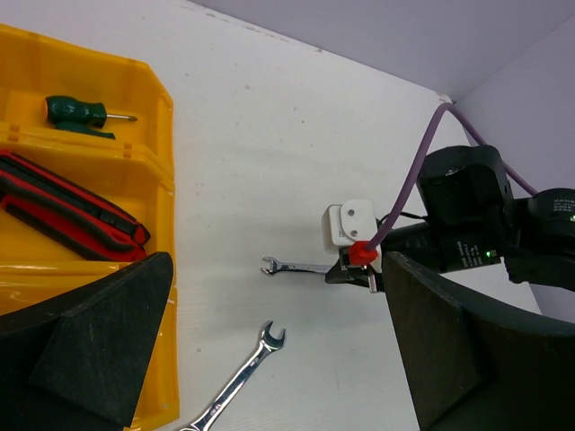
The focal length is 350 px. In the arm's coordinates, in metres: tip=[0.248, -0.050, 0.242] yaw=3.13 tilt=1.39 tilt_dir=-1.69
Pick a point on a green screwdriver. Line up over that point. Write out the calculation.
Green screwdriver: pixel (60, 108)
Where the gripper would land: (153, 338)
Offset right in the picture ≈ -0.136 m
Offset up in the picture ≈ 0.214 m
Picture right, in the arm's axes = (cos(yaw), sin(yaw)) = (cos(3.13), sin(3.13)) = (-1.000, 0.012)
Picture up, in the arm's axes = (-sin(yaw), cos(yaw)) = (-0.012, -1.000)
Move = offset right × picture right + offset up × picture up = -0.136 × (-1.000, 0.012) + 0.214 × (-0.012, -1.000) = (0.133, -0.216) m
New position = tip + move = (0.248, -0.050) + (0.133, -0.216) = (0.381, -0.266) m
Length of the move = √(0.133² + (-0.216)²) = 0.254 m
Already lined up (within 0.02 m)? 0.254 ≥ 0.02, so no
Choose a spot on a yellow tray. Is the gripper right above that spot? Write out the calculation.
Yellow tray: pixel (128, 170)
Where the gripper would land: (153, 338)
Offset right in the picture ≈ -0.060 m
Offset up in the picture ≈ 0.145 m
Picture right, in the arm's axes = (cos(yaw), sin(yaw)) = (cos(3.13), sin(3.13)) = (-1.000, 0.012)
Picture up, in the arm's axes = (-sin(yaw), cos(yaw)) = (-0.012, -1.000)
Move = offset right × picture right + offset up × picture up = -0.060 × (-1.000, 0.012) + 0.145 × (-0.012, -1.000) = (0.058, -0.146) m
New position = tip + move = (0.248, -0.050) + (0.058, -0.146) = (0.306, -0.196) m
Length of the move = √(0.058² + (-0.146)²) = 0.157 m
Lined up (within 0.02 m)? 0.157 ≥ 0.02, so no
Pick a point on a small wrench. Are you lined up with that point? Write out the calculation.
Small wrench: pixel (268, 345)
Where the gripper would land: (153, 338)
Offset right in the picture ≈ 0.129 m
Offset up in the picture ≈ 0.001 m
Picture right, in the arm's axes = (cos(yaw), sin(yaw)) = (cos(3.13), sin(3.13)) = (-1.000, 0.012)
Picture up, in the arm's axes = (-sin(yaw), cos(yaw)) = (-0.012, -1.000)
Move = offset right × picture right + offset up × picture up = 0.129 × (-1.000, 0.012) + 0.001 × (-0.012, -1.000) = (-0.129, 0.001) m
New position = tip + move = (0.248, -0.050) + (-0.129, 0.001) = (0.119, -0.049) m
Length of the move = √((-0.129)² + 0.001²) = 0.129 m
Lined up (within 0.02 m)? 0.129 ≥ 0.02, so no
